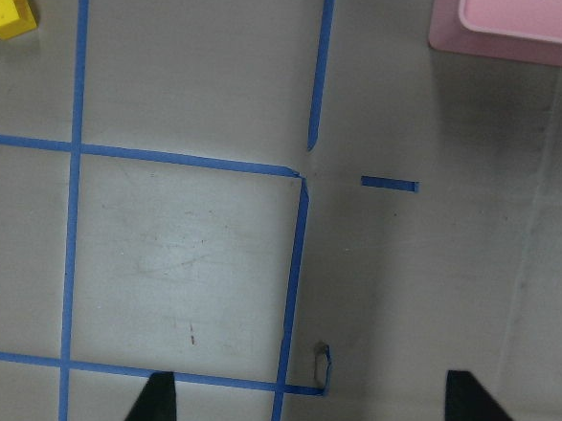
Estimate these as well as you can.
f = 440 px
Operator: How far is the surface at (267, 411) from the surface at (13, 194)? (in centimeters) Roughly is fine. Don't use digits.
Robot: thirty-six centimetres
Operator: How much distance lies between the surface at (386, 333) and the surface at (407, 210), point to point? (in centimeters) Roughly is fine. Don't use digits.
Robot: fourteen centimetres
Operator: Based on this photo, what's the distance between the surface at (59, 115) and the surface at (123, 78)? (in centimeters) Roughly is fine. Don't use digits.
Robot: eight centimetres
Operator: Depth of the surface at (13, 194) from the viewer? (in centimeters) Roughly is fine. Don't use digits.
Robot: forty-seven centimetres
